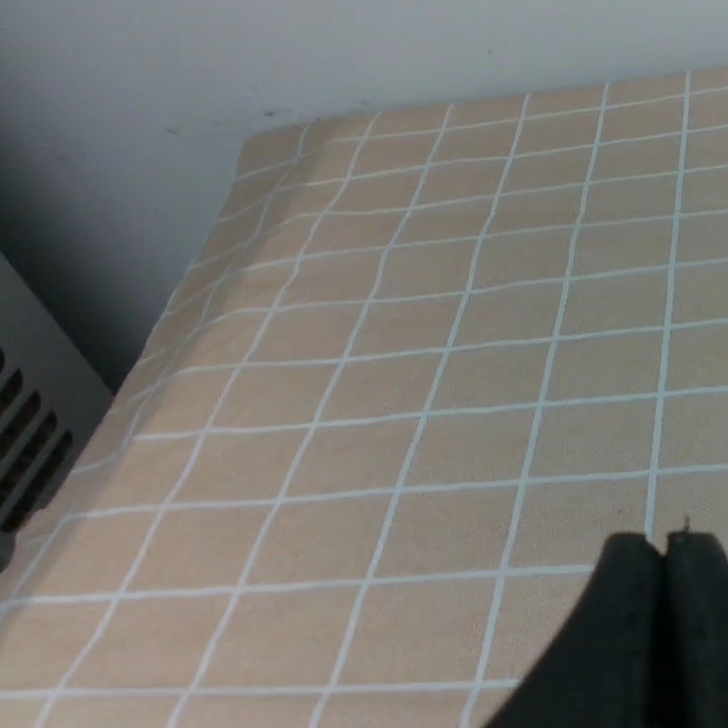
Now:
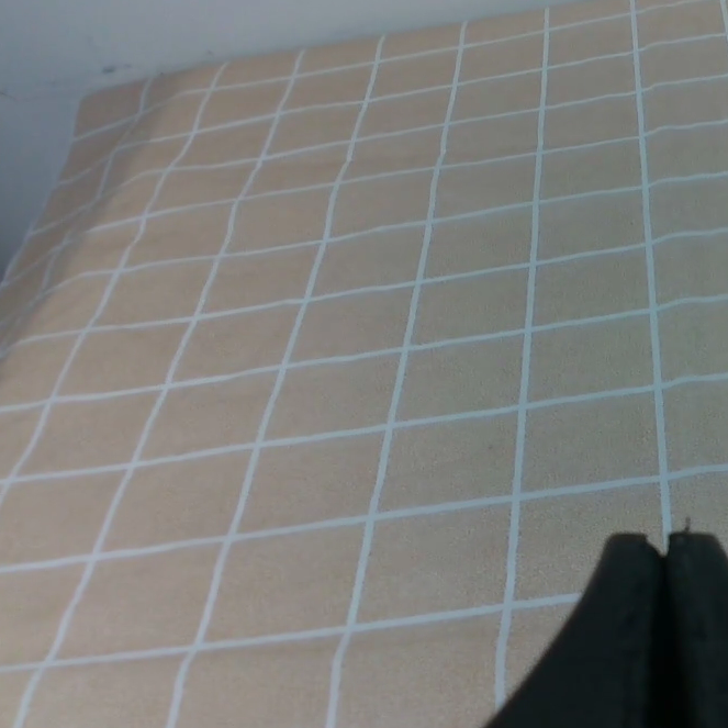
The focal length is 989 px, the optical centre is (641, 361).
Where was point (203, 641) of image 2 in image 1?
[337, 683]
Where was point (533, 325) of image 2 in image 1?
[665, 390]
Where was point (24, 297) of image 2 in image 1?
[185, 328]
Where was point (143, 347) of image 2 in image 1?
[293, 385]
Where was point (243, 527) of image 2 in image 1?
[380, 571]
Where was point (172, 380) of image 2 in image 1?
[320, 420]
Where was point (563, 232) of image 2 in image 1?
[699, 297]
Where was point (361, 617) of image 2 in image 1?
[489, 674]
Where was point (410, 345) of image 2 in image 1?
[544, 401]
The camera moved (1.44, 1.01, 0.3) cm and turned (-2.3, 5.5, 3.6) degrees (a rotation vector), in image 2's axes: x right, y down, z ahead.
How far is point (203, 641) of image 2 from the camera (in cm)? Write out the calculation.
Same point in image 1: (337, 683)
Lens distortion: small
With the camera's turn undone = (337, 683) rotated by (2.3, -5.5, -3.6) degrees = (255, 671)
Disparity in x = 255 − 203 = 52 px
Pixels from centre = 255 − 641 = -386 px
Depth = (focal length × move right − pixels from centre × move ahead) / disparity = (989 × 1.44 − (-386) × 0.3) / 52 = (1424.16 − (-115.8)) / 52 = 1539.96 / 52 = 29.6 cm
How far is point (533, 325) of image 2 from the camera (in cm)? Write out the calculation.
Same point in image 1: (665, 390)
Lens distortion: small
With the camera's turn undone = (665, 390) rotated by (2.3, -5.5, -3.6) degrees = (571, 352)
Disparity in x = 571 − 533 = 38 px
Pixels from centre = 571 − 641 = -70 px
Depth = (focal length × move right − pixels from centre × move ahead) / disparity = (989 × 1.44 − (-70) × 0.3) / 38 = (1424.16 − (-21)) / 38 = 1445.16 / 38 = 38.0 cm
